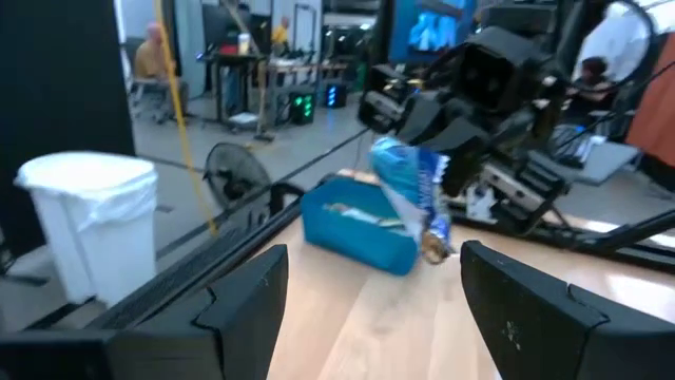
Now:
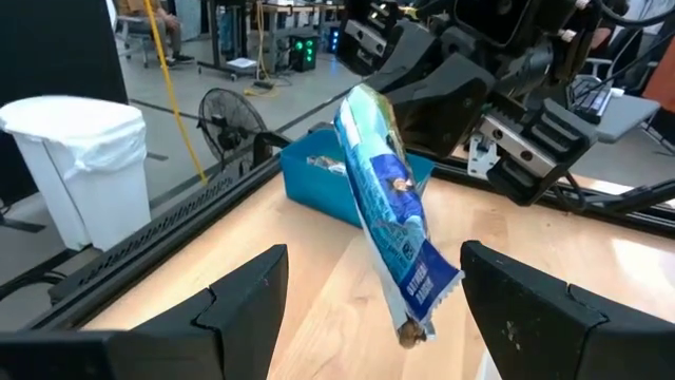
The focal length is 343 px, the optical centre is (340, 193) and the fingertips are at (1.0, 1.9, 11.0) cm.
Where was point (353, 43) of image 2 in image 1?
[371, 109]
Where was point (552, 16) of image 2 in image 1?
[528, 89]
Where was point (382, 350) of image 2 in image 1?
[405, 376]
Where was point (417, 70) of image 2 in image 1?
[428, 131]
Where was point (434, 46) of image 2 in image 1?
[440, 113]
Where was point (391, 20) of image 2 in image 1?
[404, 92]
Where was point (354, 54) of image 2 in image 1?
[372, 117]
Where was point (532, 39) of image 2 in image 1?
[516, 106]
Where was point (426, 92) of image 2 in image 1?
[438, 147]
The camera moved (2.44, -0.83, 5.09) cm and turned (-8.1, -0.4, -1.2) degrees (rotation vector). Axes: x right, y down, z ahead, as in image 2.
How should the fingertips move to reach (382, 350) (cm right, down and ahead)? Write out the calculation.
In image 1: (405, 376)
Lens distortion: small
With the camera's turn undone = (405, 376) rotated by (8.1, 0.4, 1.2) degrees = (400, 319)
Shift in y = 319 - 350 = -31 px
Pixels from centre = 319 - 193 = 126 px
Depth = (focal length × move down - pixels from centre × move ahead) / shift = (343 × (-0.83) - 126 × 5.09) / (-31) = (-284.69 - 641.34) / (-31) = -926.03 / (-31) = 29.9 cm
Right of the camera = (x - centre x) × depth / focal length = (382 - 340) × 29.9 / 343 = 3.7 cm
Down from the camera = (y - centre y) × depth / focal length = (350 - 193) × 29.9 / 343 = 13.7 cm
From the fingertips = (right, down, depth) - fingertips = (3.7, 13.7, 29.9) - (1.0, 1.9, 11.0) = (2.7, 11.8, 18.9) cm
Between the fingers? no
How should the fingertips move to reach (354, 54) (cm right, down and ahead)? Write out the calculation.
In image 1: (372, 117)
Lens distortion: small
With the camera's turn undone = (372, 117) rotated by (8.1, 0.4, 1.2) degrees = (378, 65)
Shift in x = 378 - 354 = 24 px
Pixels from centre = 378 - 340 = 38 px
Depth = (focal length × move right - pixels from centre × move ahead) / shift = (343 × 2.44 - 38 × 5.09) / 24 = (836.92 - 193.42) / 24 = 643.5 / 24 = 26.8 cm
Right of the camera = (x - centre x) × depth / focal length = (354 - 340) × 26.8 / 343 = 1.1 cm
Down from the camera = (y - centre y) × depth / focal length = (54 - 193) × 26.8 / 343 = -10.9 cm
From the fingertips = (right, down, depth) - fingertips = (1.1, -10.9, 26.8) - (1.0, 1.9, 11.0) = (0.1, -12.8, 15.8) cm
Between the fingers? no
